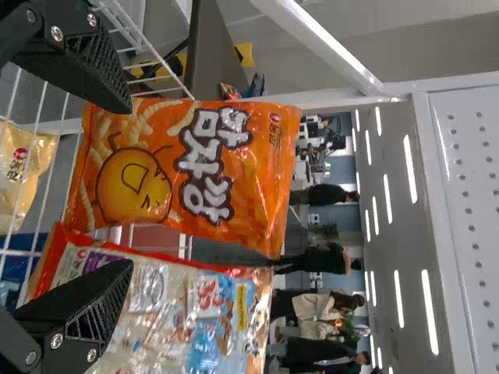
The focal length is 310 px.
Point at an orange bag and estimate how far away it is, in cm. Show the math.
Position in the image: (183, 172)
Edges: (78, 154), (291, 181)
Size in pixels = √((291 − 78)² + (181 − 154)²) = 215 px
Actual size ≈ 21.1 cm
Distance from the camera = focal length × actual size / size in pixels = 310 × 21.1 / 215 = 30.4 cm
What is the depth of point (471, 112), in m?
0.300
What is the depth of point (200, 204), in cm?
29.1
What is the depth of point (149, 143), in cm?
28.6
